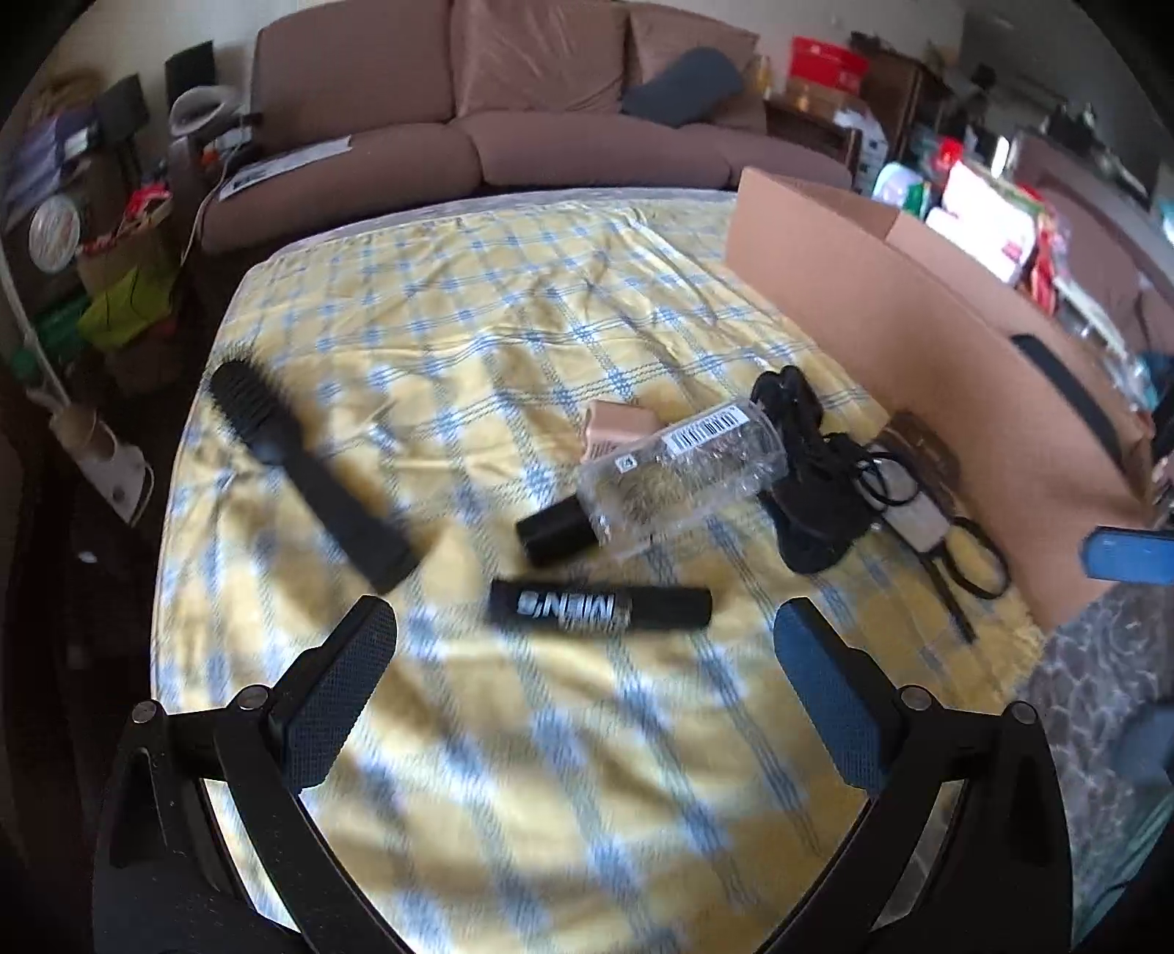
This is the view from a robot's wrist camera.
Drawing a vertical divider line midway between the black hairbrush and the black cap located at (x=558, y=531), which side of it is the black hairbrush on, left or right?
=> Left
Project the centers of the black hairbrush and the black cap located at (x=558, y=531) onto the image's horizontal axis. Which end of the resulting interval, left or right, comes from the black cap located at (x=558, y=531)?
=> Right
